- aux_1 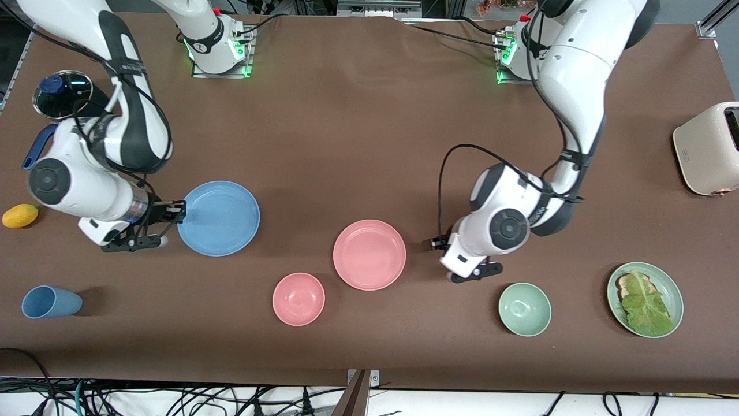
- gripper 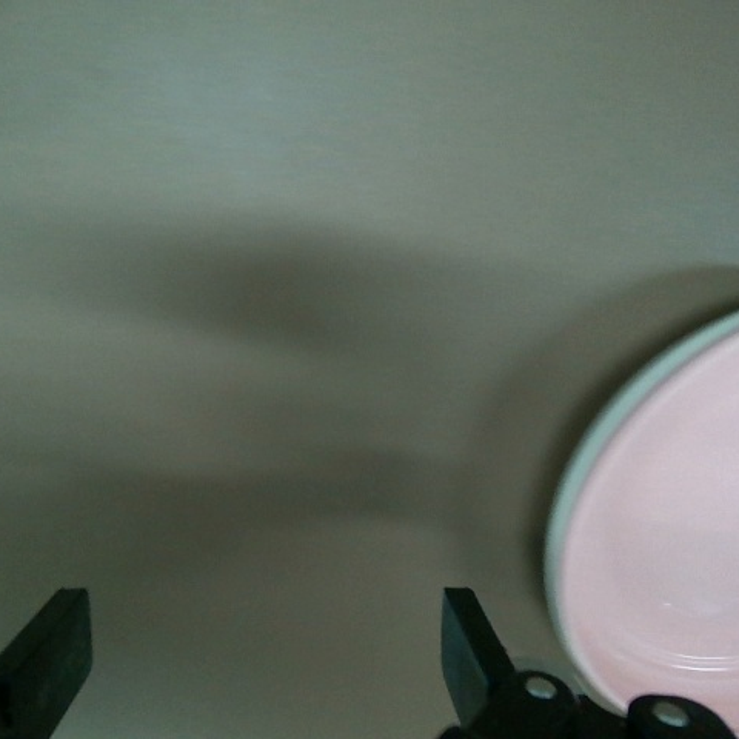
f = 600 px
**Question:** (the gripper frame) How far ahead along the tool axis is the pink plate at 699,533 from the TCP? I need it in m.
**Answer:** 0.087 m

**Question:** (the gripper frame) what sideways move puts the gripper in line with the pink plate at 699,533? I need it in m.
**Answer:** 0.178 m right

